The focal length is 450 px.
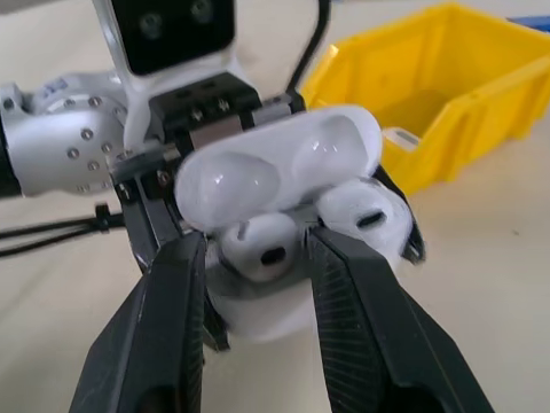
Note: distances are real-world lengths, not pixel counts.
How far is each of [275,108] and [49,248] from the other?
0.20 meters

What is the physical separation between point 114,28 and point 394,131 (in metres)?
0.26

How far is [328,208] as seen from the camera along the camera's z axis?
0.12 metres

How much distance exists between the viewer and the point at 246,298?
114mm

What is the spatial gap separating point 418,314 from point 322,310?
2.3 centimetres

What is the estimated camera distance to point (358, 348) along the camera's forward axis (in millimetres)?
67

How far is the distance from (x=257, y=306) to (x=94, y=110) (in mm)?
155

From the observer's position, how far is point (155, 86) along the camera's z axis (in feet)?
0.59

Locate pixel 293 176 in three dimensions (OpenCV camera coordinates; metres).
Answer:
(0.005, -0.008, 0.119)

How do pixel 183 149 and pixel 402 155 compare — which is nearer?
pixel 183 149

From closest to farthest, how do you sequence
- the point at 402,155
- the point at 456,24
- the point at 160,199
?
the point at 160,199 < the point at 402,155 < the point at 456,24

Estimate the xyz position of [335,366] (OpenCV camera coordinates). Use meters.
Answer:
(0.010, 0.027, 0.078)

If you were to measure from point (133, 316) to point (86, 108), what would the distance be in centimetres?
18.3

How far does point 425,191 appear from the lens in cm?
35.4

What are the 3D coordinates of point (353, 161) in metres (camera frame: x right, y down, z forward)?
(0.020, -0.012, 0.123)

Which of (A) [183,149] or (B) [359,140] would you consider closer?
(B) [359,140]

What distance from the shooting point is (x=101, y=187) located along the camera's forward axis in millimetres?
245

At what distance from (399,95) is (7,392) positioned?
0.40m

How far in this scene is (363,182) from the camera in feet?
0.41

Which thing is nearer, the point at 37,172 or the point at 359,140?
the point at 359,140

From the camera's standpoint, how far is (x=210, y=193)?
0.363 ft

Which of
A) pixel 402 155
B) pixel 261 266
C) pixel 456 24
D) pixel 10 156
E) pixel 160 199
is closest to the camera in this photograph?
pixel 261 266

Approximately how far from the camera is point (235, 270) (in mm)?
114
